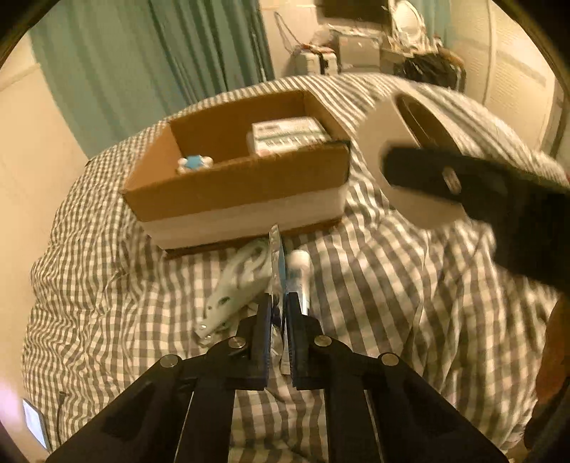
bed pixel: (x=356, y=285)
